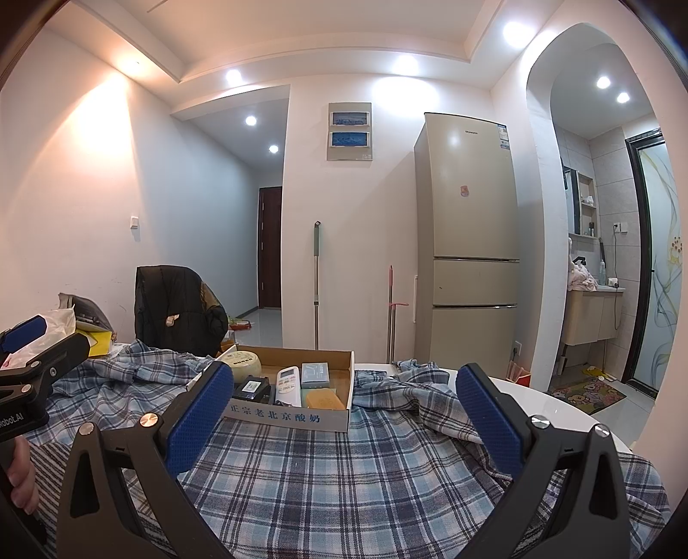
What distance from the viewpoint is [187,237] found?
2468 millimetres

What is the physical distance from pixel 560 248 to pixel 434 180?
0.97m

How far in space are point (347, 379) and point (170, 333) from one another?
1378mm

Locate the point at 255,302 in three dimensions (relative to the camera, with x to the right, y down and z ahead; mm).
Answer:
(-1542, 266, 4498)

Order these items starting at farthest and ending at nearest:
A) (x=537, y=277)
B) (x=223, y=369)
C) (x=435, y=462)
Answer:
1. (x=537, y=277)
2. (x=435, y=462)
3. (x=223, y=369)

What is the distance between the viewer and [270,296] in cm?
455.2

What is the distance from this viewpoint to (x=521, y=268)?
1.53 meters

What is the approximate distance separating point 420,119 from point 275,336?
2696 mm

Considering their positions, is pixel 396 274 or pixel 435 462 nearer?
pixel 435 462

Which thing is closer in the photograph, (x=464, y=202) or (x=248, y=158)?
(x=464, y=202)

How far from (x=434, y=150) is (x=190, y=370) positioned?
1408mm

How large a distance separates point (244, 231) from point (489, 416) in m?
4.33

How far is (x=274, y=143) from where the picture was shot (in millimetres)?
3081

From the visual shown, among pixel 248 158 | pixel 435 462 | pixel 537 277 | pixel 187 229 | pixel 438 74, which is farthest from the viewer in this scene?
pixel 248 158

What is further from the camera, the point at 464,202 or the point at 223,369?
the point at 464,202

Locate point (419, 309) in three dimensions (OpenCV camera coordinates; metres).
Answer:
(0.493, 0.143, 1.642)

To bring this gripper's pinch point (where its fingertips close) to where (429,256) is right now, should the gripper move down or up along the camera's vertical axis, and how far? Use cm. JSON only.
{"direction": "up", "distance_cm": 20.2}

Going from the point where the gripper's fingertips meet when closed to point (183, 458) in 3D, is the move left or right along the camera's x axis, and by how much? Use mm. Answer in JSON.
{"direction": "left", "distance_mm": 51}

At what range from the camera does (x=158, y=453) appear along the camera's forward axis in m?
0.05

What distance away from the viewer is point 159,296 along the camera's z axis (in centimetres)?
133.5

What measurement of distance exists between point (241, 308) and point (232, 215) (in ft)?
4.71

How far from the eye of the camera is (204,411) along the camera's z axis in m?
0.08

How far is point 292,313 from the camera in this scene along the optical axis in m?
1.85

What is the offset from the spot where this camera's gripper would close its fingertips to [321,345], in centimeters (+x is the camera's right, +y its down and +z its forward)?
(-15.1, 38.4, 172.4)

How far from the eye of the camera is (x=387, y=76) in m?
1.61

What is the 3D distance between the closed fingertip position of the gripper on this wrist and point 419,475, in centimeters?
20.5

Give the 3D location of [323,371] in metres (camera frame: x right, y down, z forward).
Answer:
(-0.033, 0.146, 0.440)
